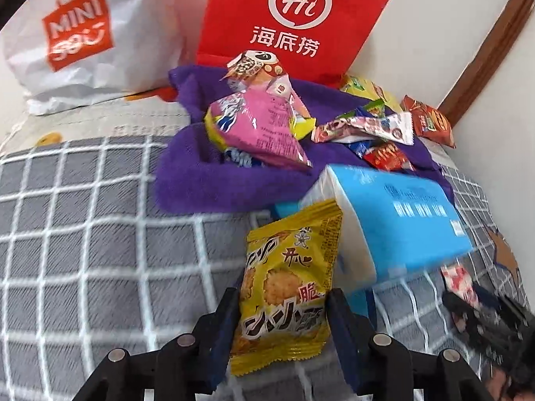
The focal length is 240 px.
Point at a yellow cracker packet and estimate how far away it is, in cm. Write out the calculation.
Location: (290, 258)
Endpoints: (242, 283), (327, 292)
Size in the image = √((327 − 242)² + (292 − 283)²) = 85 px
Physical size ≈ 4.2 cm
Depth = focal length × physical size ÷ size in the image = 240 × 4.2 ÷ 85 = 11.9 cm
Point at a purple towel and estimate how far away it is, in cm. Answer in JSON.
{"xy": [194, 180], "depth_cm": 14.8}
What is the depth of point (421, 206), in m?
0.174
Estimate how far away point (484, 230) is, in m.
0.341
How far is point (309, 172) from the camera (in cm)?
17.3
